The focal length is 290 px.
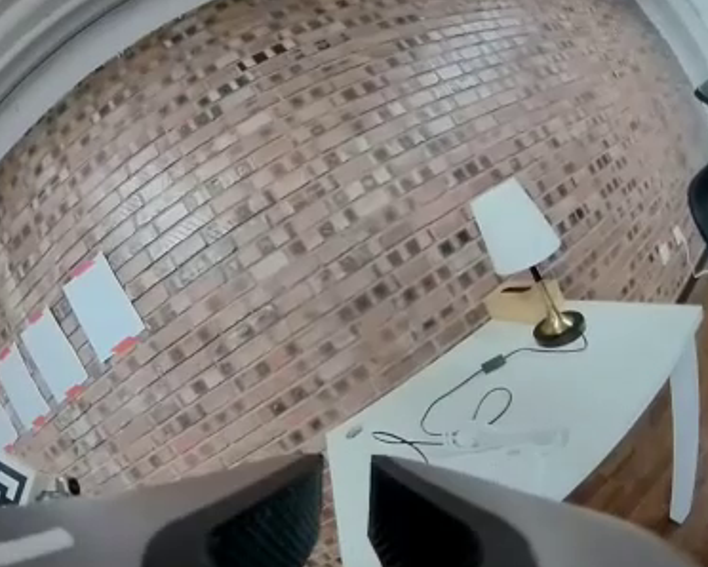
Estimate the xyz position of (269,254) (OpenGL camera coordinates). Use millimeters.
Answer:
(-251, 90, -831)

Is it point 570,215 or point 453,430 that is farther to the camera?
point 570,215

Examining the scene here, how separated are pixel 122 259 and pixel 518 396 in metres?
1.14

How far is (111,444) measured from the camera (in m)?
0.71

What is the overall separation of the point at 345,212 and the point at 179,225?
1.680 ft

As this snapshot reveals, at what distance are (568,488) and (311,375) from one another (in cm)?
69.7

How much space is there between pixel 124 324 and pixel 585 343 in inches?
48.93

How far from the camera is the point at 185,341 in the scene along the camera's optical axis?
777 millimetres

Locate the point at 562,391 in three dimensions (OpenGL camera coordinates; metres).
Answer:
(0.390, -0.191, -0.442)

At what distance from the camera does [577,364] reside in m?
0.47

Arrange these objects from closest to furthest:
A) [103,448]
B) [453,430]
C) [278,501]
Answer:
[278,501], [453,430], [103,448]

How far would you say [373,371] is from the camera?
858mm

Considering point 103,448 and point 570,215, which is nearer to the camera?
point 103,448

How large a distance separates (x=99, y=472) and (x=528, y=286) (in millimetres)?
1592

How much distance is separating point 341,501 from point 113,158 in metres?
1.22

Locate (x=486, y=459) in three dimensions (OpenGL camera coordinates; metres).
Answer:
(0.215, -0.277, -0.383)

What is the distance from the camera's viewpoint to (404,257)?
0.89 m

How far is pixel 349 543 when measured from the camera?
0.38m

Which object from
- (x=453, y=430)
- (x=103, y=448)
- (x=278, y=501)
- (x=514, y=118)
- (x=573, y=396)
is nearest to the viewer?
(x=278, y=501)

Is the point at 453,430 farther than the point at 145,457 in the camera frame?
No

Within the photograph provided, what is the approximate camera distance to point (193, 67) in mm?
823

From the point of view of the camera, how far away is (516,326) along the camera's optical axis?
771 mm

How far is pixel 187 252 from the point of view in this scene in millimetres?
794
